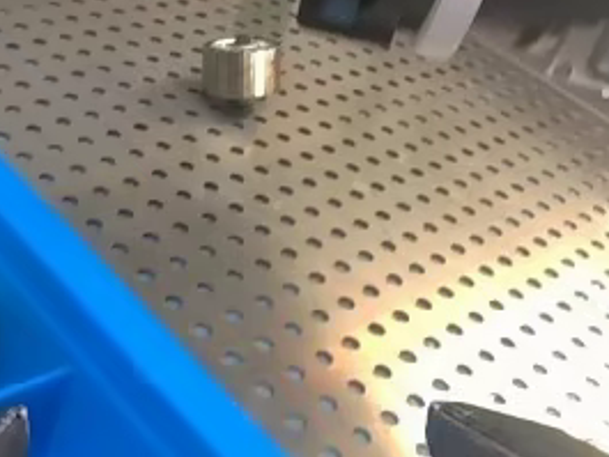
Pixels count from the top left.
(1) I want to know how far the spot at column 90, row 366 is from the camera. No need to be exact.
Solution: approx. 201 millimeters
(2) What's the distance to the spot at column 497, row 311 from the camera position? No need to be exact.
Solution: approx. 367 millimeters
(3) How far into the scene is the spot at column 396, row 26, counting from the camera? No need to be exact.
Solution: approx. 270 millimeters
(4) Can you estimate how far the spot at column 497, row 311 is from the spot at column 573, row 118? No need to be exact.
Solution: approx. 206 millimeters
